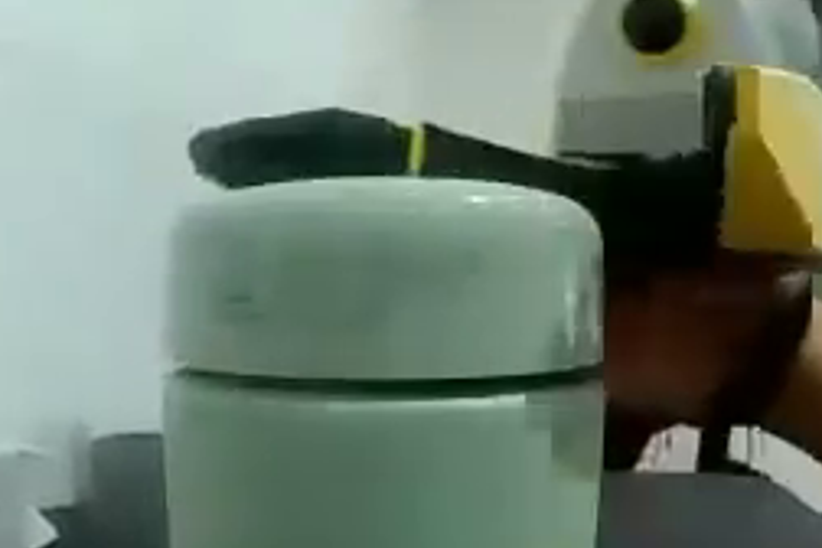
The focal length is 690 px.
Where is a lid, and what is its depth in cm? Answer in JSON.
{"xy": [318, 278], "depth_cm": 6.9}
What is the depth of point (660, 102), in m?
0.180
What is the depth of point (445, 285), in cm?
6.9
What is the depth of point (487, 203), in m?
0.071
